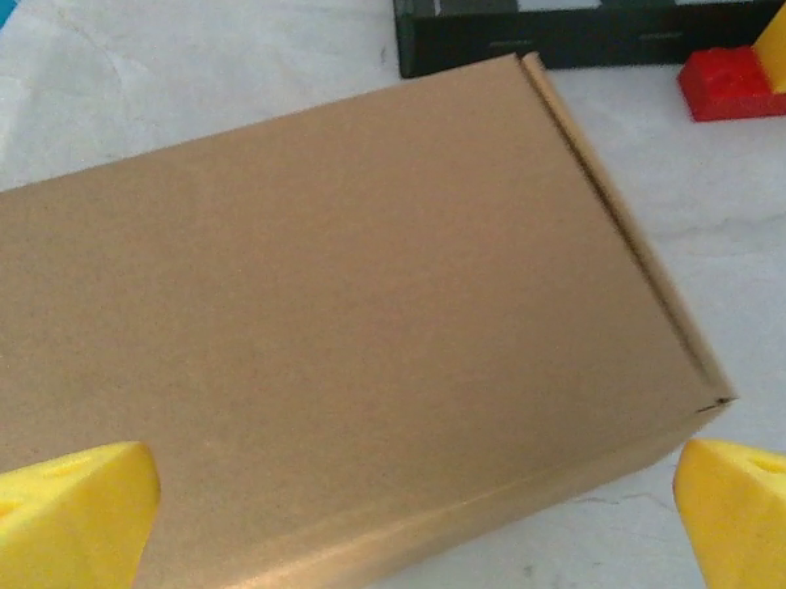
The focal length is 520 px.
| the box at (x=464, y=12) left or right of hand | right |
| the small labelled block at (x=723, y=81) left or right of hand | right |
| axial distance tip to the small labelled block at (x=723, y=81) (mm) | 208 |
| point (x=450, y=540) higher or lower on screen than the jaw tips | lower |
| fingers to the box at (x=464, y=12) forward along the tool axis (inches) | 8.3 |
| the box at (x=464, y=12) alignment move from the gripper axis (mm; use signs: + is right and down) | 25, -79 |
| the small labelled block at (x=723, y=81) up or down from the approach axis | up |
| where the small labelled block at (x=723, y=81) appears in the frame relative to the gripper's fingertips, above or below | above |
